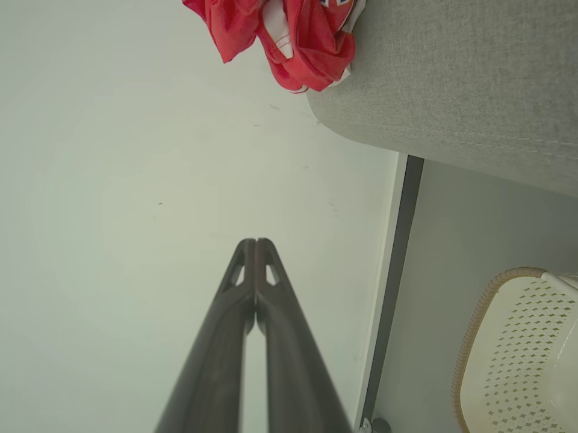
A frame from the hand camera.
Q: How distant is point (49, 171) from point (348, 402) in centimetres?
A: Approximately 106cm
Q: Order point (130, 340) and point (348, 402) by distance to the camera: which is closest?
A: Point (130, 340)
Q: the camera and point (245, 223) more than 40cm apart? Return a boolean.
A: True
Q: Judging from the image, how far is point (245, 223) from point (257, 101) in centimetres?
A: Approximately 25cm
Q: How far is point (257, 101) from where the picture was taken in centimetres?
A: Approximately 58cm
